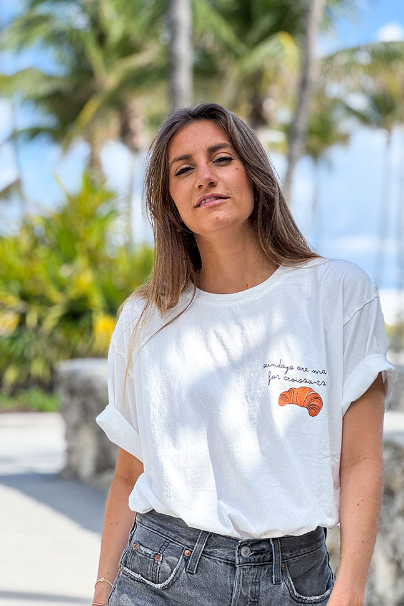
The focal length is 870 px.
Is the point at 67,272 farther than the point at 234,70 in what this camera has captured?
No

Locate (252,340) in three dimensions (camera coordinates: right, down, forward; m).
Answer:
(0.10, 0.08, 1.75)

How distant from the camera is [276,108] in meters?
19.7

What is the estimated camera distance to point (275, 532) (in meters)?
1.59

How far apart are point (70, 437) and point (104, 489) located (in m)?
0.95

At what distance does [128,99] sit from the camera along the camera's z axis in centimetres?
2496

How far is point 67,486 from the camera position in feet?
26.6

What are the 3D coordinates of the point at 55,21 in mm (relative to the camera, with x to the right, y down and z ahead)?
(-4057, -7818, 24169)

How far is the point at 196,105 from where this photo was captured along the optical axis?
1925 millimetres

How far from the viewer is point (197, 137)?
1.85 m

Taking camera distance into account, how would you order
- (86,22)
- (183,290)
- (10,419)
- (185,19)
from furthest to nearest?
(86,22) > (10,419) > (185,19) > (183,290)

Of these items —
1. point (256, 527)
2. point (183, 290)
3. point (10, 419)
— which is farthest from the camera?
point (10, 419)

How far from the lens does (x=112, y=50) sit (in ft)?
81.7

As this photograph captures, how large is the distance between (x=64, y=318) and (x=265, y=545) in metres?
13.0

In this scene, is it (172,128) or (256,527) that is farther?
(172,128)

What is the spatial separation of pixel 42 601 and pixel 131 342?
3305 mm

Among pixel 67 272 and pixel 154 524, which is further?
pixel 67 272

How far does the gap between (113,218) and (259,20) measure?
21.9 ft

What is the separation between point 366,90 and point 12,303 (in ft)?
37.2

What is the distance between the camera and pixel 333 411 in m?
1.68

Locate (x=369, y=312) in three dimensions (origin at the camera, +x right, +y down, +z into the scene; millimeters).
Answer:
(329, 18, 1702)

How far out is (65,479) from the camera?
27.9 ft

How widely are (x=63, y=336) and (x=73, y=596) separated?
31.7ft
